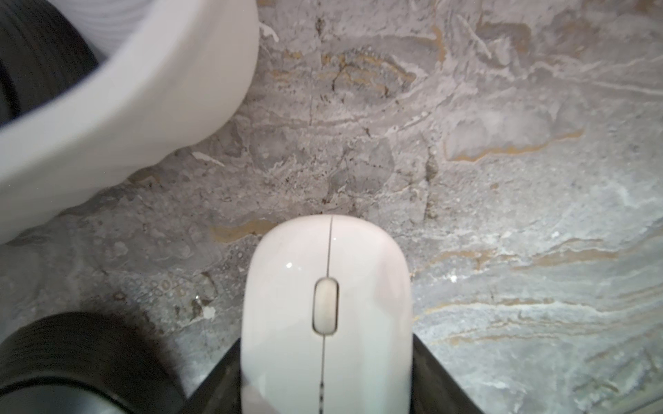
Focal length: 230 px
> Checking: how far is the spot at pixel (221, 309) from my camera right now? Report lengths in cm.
10.6 centimetres, roughly.
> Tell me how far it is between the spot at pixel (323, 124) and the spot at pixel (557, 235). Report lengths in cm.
About 12.6 centimetres.
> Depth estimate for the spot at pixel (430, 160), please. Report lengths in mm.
Roughly 104 millimetres.
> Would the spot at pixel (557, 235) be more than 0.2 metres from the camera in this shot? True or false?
False
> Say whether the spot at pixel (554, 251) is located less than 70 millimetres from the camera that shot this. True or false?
False
